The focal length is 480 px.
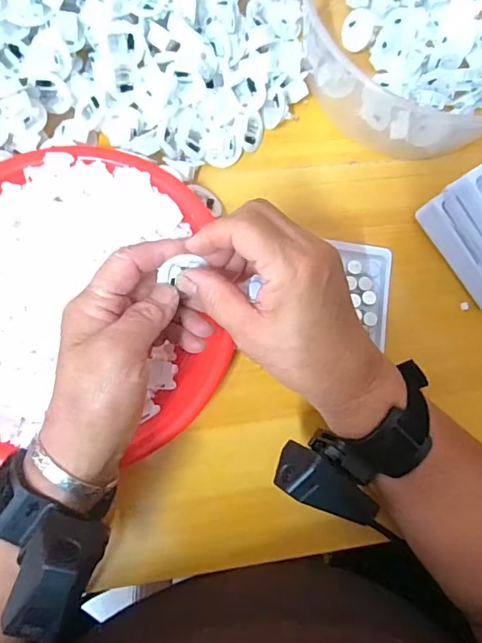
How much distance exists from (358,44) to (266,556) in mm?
421

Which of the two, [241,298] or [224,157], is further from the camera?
[224,157]

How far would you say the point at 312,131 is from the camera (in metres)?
0.401

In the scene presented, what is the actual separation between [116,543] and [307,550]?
136 mm

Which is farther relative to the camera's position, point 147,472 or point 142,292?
point 147,472

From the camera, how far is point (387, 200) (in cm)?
39.5

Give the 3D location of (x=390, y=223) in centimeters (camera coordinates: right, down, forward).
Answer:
(12.6, -8.4, 39.7)

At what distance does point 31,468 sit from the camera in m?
0.265

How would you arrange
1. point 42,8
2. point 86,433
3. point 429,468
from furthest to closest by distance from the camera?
point 42,8 → point 429,468 → point 86,433

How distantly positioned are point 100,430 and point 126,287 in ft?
0.259

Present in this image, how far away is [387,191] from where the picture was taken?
0.396 meters

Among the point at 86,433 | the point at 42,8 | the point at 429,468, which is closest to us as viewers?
the point at 86,433

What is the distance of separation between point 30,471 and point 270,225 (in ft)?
0.603

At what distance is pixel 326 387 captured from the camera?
269 millimetres

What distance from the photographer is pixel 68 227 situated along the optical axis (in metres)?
0.360

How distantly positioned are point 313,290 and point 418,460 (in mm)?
126

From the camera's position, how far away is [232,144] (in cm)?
38.4

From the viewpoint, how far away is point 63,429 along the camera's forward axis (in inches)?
10.29

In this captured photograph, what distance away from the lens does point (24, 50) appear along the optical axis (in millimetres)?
357

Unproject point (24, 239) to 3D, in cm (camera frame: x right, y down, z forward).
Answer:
(-15.8, -6.1, 35.4)

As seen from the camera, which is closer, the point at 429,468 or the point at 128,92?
the point at 429,468

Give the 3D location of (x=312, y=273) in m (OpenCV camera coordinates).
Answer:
(0.037, -0.025, 0.247)

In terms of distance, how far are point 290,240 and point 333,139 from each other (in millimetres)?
193
